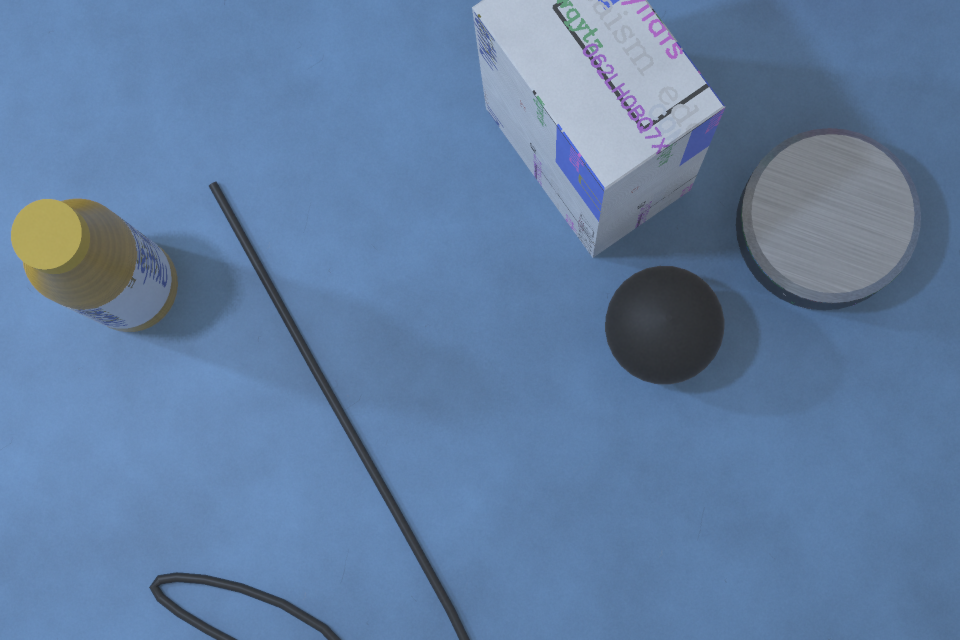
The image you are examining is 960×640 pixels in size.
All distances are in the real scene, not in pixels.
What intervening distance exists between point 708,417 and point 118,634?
12.13 inches

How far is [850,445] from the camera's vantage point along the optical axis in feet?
2.65

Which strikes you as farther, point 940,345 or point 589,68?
point 940,345

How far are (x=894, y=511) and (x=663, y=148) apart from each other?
0.816ft

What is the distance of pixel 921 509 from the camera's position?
31.61 inches

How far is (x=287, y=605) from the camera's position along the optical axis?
80.4 centimetres

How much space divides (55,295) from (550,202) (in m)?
0.25

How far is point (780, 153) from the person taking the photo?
0.79 meters

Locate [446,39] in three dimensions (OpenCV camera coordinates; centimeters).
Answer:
(-1.7, -14.3, 84.3)

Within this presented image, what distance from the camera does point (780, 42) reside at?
32.89 inches

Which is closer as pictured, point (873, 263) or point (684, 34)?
point (873, 263)

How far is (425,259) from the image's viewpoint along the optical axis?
2.718 feet

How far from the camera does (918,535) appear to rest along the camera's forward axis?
801 mm

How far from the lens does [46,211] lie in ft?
2.27

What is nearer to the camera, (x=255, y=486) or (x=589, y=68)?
(x=589, y=68)

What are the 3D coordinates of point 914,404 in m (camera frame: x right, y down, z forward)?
(0.213, 0.041, 0.810)

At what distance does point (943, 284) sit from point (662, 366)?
156 millimetres
